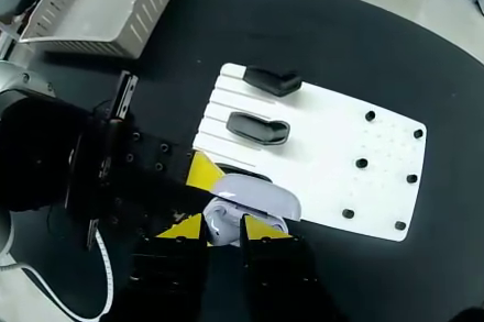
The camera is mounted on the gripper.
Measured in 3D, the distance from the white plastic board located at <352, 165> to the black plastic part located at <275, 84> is 132 mm.
